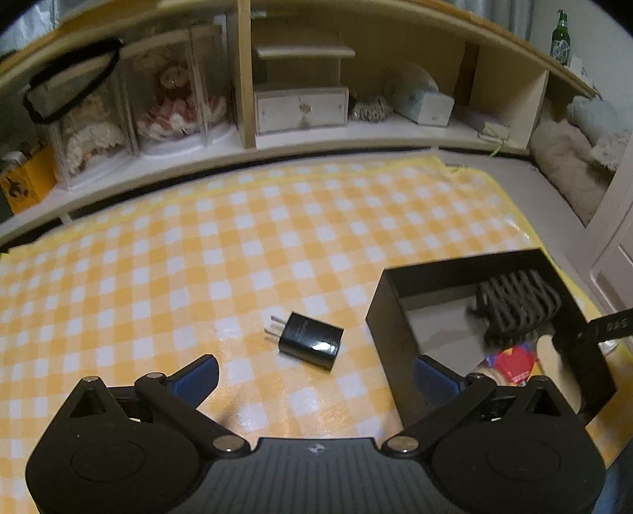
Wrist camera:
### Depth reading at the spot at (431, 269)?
22.2 cm.

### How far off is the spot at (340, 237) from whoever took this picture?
30.8 cm.

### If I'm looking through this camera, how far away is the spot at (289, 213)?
31.9 cm.

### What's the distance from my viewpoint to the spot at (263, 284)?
26.4 cm.

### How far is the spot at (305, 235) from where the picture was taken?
30.3 cm.

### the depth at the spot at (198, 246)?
28.0 cm.

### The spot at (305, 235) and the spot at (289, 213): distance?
3.7 cm.

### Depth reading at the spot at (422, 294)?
25.2 cm.

